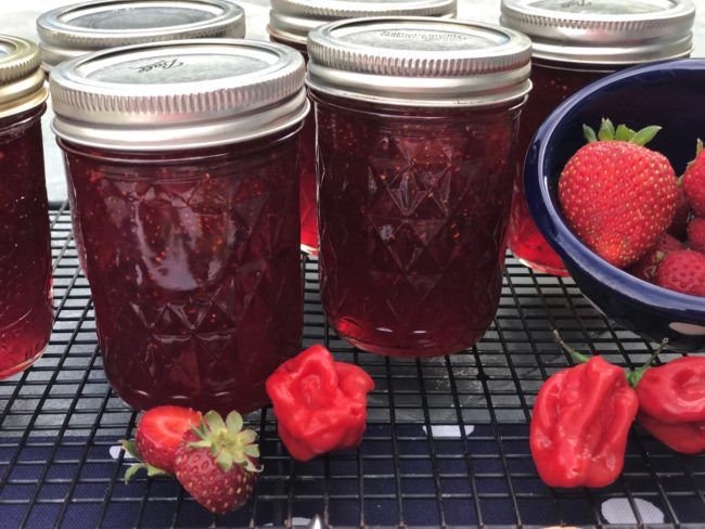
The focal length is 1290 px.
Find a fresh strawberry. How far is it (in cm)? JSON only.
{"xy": [618, 193], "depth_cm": 40.7}
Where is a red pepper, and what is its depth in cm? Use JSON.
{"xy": [582, 425], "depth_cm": 37.0}
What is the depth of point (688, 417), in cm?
37.5
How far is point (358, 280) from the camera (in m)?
0.430
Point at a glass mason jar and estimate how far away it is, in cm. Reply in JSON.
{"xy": [188, 215], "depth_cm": 36.5}
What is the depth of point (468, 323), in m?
0.430
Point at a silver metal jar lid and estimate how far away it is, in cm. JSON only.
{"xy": [179, 93], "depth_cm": 34.8}
